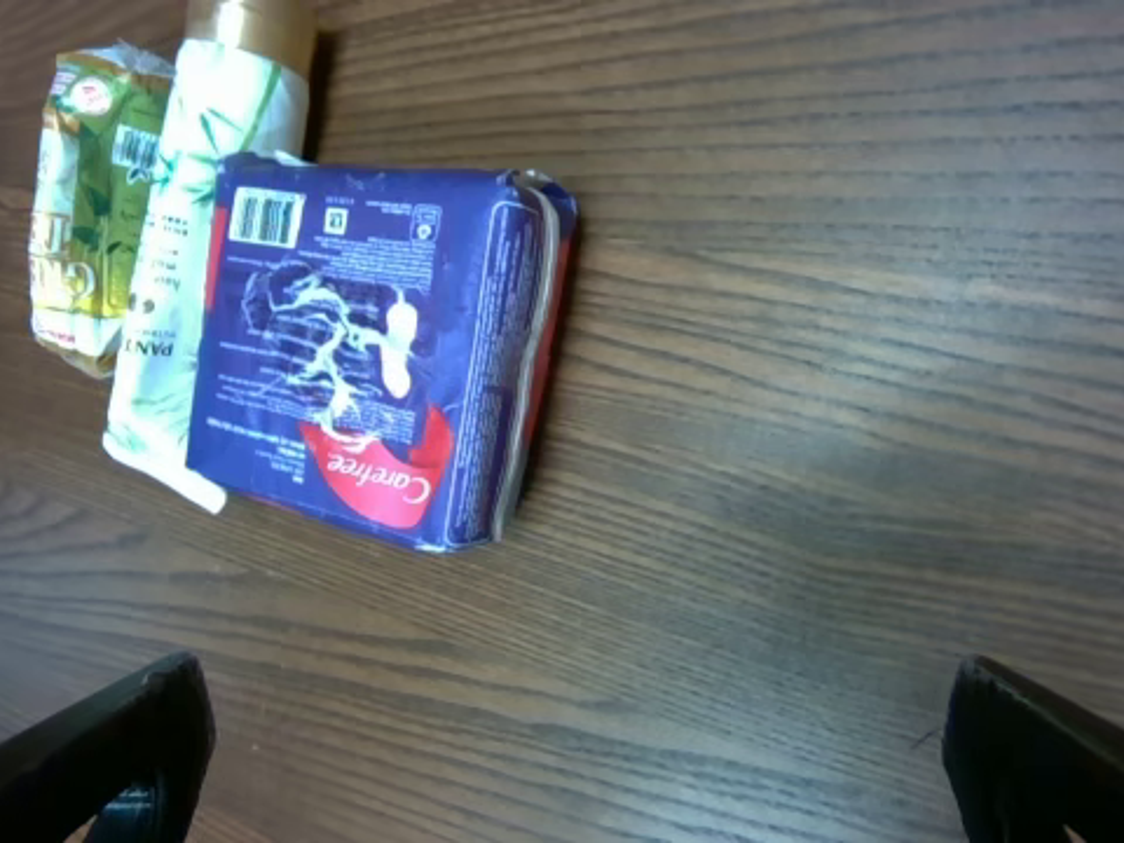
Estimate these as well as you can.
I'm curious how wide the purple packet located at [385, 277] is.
approximately 12.3 centimetres

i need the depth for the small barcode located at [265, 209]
approximately 25.9 centimetres

